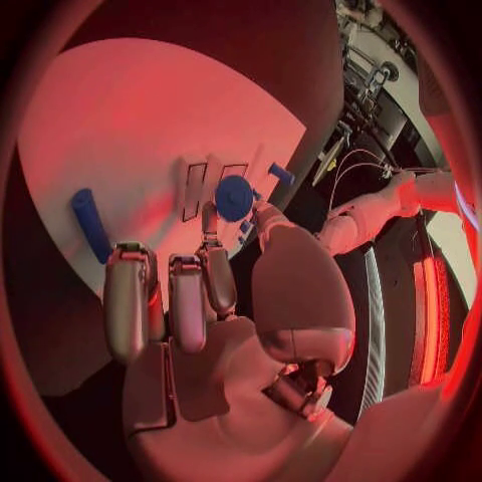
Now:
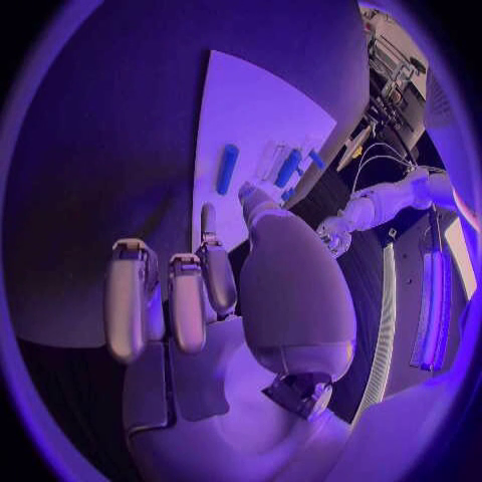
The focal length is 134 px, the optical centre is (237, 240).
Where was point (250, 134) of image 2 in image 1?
[129, 156]
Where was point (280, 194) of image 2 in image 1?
[237, 225]
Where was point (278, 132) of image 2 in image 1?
[197, 140]
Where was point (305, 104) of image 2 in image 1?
[246, 91]
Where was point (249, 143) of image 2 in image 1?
[135, 171]
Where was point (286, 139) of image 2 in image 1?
[220, 151]
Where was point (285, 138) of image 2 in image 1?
[217, 149]
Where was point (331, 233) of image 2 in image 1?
hidden
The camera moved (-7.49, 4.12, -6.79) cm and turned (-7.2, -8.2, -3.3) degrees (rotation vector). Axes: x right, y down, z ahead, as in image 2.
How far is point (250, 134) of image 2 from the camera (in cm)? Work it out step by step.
In image 1: (129, 156)
Lens distortion: too large to triangulate
Depth by eye ≈ 13.7 cm
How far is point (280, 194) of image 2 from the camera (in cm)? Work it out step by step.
In image 1: (237, 225)
Lens distortion: too large to triangulate
Depth by eye ≈ 35.7 cm
